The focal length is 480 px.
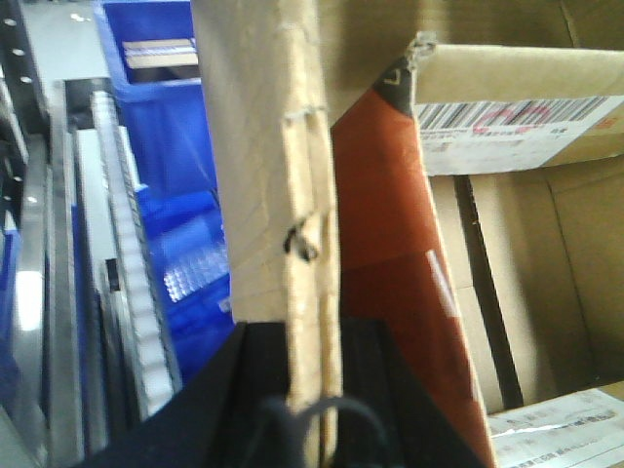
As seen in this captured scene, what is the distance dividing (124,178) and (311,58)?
2.008ft

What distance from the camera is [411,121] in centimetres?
15.7

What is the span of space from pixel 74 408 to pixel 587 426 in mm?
409

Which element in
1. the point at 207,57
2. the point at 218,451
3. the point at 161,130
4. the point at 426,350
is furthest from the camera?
the point at 161,130

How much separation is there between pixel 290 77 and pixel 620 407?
26.1 centimetres

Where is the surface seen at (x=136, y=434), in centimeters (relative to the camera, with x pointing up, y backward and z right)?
(-3.1, -6.7, -2.3)

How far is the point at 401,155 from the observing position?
0.505 ft

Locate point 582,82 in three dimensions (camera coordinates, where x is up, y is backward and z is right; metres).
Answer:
(0.057, -0.212, 0.123)

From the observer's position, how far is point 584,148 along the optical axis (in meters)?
0.291

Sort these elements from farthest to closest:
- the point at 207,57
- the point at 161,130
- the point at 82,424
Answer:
the point at 161,130 → the point at 82,424 → the point at 207,57

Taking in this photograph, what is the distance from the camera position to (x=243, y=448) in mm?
71

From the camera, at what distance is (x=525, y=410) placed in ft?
0.857

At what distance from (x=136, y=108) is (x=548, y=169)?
50.2 centimetres

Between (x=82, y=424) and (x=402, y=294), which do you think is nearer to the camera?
(x=402, y=294)

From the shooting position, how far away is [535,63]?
0.618 feet

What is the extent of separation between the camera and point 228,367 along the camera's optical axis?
0.087 metres

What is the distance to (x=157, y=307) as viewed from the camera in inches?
21.06

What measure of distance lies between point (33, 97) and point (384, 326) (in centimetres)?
76.9

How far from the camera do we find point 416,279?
148mm

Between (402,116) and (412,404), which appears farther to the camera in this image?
(402,116)

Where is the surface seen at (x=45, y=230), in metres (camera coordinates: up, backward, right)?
(-0.022, -0.585, -0.309)

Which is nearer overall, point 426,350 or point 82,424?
point 426,350

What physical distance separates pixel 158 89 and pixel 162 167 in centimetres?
14.0
